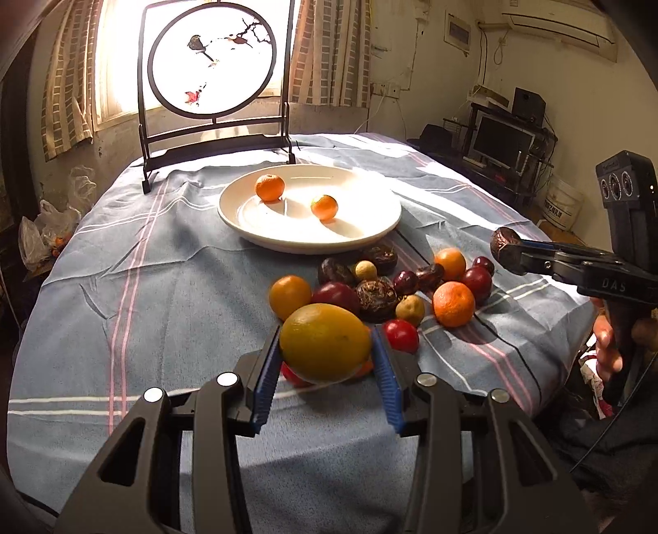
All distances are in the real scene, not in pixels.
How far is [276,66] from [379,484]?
727mm

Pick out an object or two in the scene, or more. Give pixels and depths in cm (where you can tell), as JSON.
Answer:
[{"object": "blue striped cloth", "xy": [165, 288], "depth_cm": 23.0}, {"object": "dark framed round screen", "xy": [212, 62]}, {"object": "white plate", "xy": [370, 230]}, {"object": "large yellow-orange citrus fruit", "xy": [325, 342], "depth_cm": 9.6}]

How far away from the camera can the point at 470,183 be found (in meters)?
0.556

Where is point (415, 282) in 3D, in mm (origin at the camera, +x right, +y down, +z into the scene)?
(85, 12, 232)

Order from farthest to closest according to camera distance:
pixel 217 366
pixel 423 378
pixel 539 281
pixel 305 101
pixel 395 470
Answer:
pixel 305 101 > pixel 539 281 > pixel 217 366 > pixel 395 470 > pixel 423 378

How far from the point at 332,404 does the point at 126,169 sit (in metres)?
0.771

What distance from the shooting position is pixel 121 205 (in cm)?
35.6

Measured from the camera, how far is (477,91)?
1084mm

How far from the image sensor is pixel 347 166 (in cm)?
55.7

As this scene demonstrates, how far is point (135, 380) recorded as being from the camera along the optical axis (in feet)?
0.490

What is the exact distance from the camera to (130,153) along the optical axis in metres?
0.882

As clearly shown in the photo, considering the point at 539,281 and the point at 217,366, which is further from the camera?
the point at 539,281

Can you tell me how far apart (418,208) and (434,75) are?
4.969 ft

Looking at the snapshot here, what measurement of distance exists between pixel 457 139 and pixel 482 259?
1.588 m

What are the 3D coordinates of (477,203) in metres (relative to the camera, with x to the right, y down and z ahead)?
(0.333, -0.145, 0.474)

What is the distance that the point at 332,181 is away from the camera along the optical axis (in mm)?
432

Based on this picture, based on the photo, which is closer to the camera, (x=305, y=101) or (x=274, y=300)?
(x=274, y=300)

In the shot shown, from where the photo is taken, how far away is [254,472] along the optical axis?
10.3 centimetres
